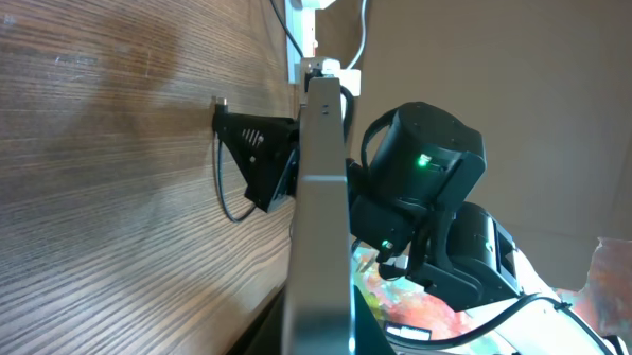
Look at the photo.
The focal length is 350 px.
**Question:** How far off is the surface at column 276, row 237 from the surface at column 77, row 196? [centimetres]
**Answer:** Around 36.1 centimetres.

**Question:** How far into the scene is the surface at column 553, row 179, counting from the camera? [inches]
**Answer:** Around 32.4 inches.

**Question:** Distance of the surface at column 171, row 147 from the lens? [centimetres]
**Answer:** Around 28.6 centimetres.

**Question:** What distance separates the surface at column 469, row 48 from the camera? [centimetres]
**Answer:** Around 83.4 centimetres.

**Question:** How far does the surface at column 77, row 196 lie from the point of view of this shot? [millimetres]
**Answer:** Around 213 millimetres.

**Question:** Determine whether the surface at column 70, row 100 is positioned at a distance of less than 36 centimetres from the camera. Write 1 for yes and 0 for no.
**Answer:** 1

